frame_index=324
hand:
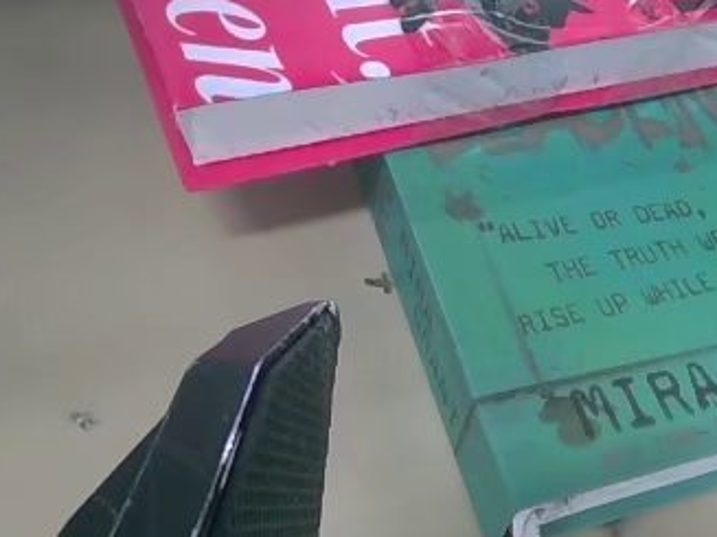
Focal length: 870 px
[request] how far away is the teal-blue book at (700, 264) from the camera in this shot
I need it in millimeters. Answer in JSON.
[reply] {"estimate_mm": 239}
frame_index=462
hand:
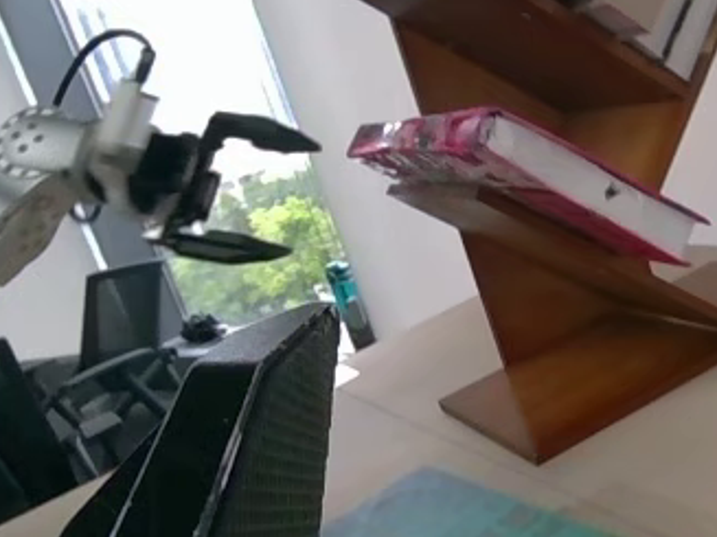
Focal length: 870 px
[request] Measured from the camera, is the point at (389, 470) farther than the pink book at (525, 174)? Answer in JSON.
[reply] {"estimate": true}
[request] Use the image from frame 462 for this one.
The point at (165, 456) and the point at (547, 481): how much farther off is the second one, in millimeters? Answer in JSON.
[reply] {"estimate_mm": 437}
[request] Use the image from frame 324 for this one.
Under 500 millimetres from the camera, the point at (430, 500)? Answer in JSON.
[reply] {"estimate": true}
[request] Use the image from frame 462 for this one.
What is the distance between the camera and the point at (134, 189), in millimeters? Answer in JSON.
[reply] {"estimate_mm": 557}
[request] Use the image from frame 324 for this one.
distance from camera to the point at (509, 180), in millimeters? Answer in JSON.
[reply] {"estimate_mm": 252}
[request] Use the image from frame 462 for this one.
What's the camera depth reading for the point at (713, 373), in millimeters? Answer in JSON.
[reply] {"estimate_mm": 552}
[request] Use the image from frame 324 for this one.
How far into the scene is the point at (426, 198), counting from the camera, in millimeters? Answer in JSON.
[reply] {"estimate_mm": 245}
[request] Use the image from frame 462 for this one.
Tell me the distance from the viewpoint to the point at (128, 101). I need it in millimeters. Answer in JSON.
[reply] {"estimate_mm": 533}
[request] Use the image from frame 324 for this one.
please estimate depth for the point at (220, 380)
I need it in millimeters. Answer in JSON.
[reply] {"estimate_mm": 79}
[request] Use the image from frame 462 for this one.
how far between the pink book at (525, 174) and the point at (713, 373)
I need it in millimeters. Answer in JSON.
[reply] {"estimate_mm": 223}
